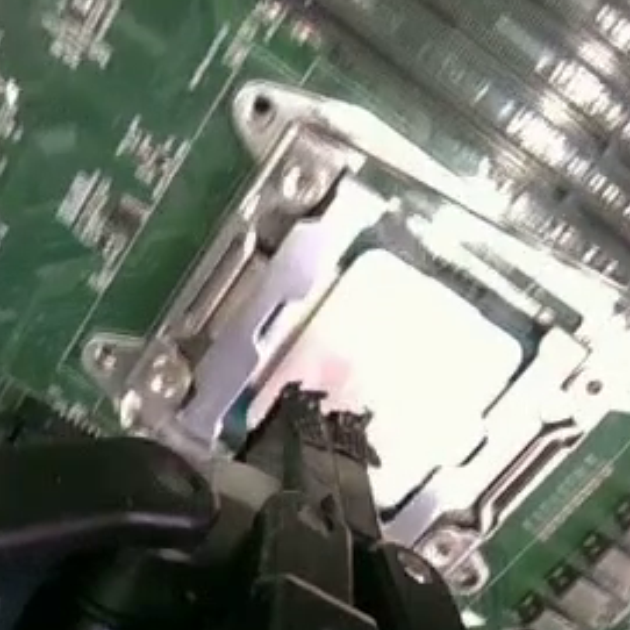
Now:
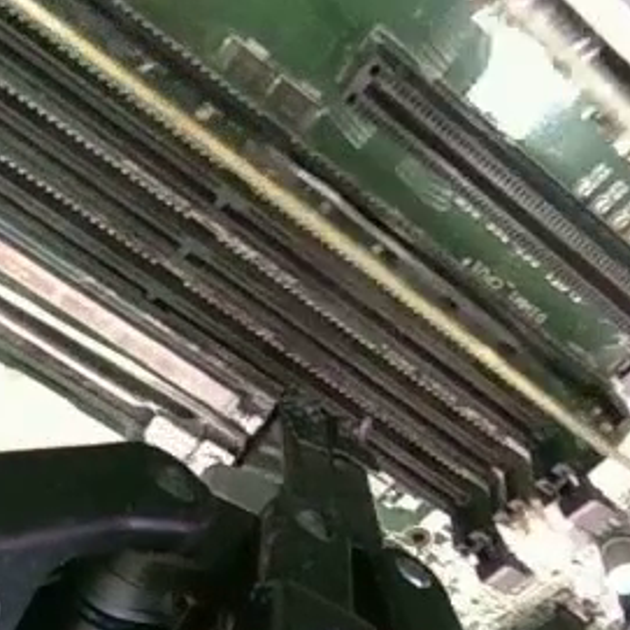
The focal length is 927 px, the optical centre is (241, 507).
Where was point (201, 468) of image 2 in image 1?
[586, 381]
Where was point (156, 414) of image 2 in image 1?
[551, 324]
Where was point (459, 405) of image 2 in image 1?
out of view
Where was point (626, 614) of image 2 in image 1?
out of view
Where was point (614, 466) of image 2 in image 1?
out of view
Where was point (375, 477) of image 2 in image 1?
out of view
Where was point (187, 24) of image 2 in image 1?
out of view
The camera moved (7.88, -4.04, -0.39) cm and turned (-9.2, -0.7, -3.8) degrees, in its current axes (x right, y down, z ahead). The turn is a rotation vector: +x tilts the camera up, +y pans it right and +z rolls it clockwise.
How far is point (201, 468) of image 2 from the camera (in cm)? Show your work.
In image 1: (586, 381)
Lens distortion: small
With the camera's turn undone = (586, 381) rotated by (9.2, 0.7, 3.8) degrees = (624, 249)
Shift in x = 624 - 201 = 423 px
Pixels from centre = 624 - 241 = 383 px
Depth = (focal length × move right - pixels from centre × move ahead) / shift = (927 × 7.88 - 383 × (-0.39)) / 423 = (7304.76 - (-149.37)) / 423 = 7454.13 / 423 = 17.6 cm
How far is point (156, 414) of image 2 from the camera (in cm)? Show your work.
In image 1: (551, 324)
Lens distortion: small
With the camera's turn undone = (551, 324) rotated by (9.2, 0.7, 3.8) degrees = (595, 185)
Shift in x = 595 - 156 = 439 px
Pixels from centre = 595 - 241 = 354 px
Depth = (focal length × move right - pixels from centre × move ahead) / shift = (927 × 7.88 - 354 × (-0.39)) / 439 = (7304.76 - (-138.06)) / 439 = 7442.82 / 439 = 17.0 cm
